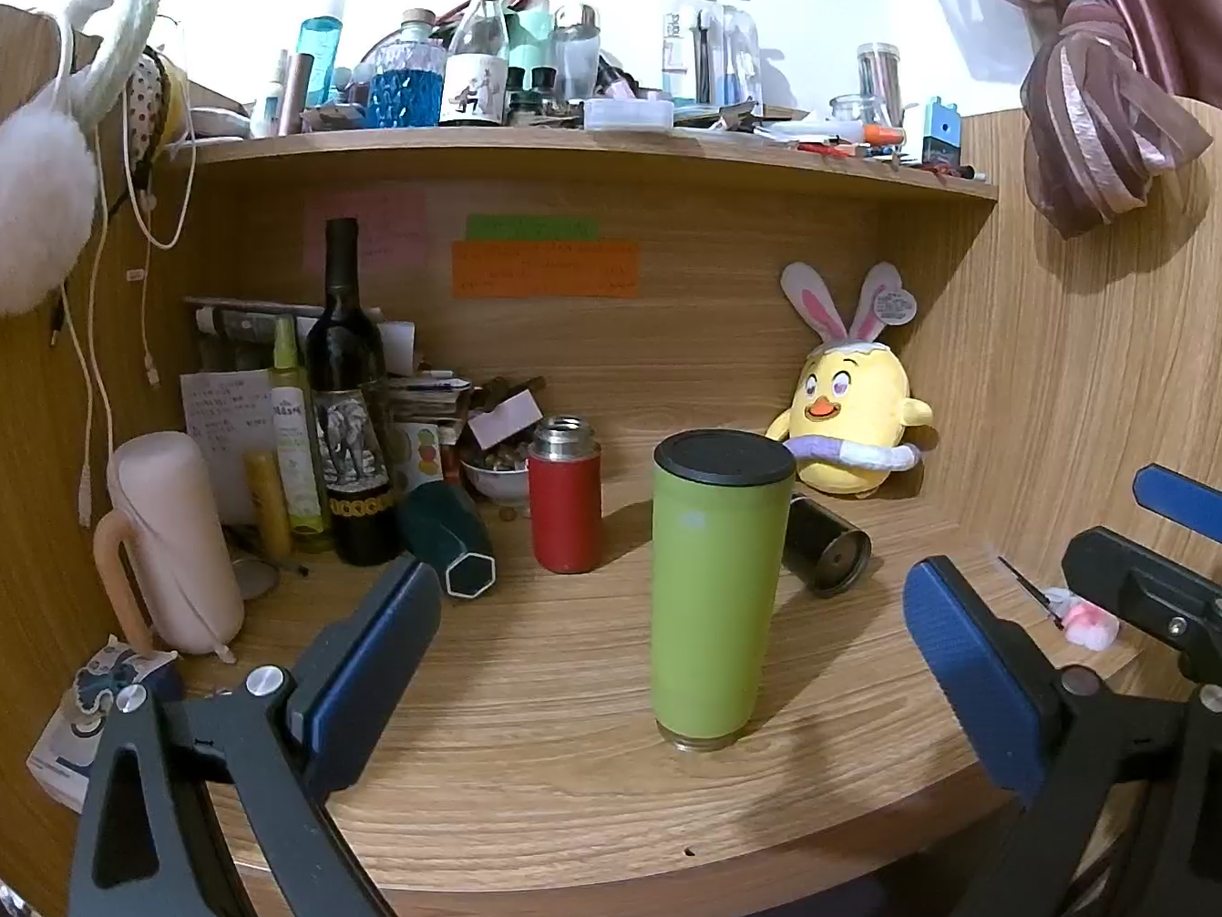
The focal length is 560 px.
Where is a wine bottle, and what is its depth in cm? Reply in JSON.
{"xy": [346, 354], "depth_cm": 39.4}
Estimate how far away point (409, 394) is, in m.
0.483
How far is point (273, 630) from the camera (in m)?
0.325
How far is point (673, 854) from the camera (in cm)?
21.1
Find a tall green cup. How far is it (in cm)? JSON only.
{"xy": [721, 486], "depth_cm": 23.0}
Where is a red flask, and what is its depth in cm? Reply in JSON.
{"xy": [564, 460], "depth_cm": 43.3}
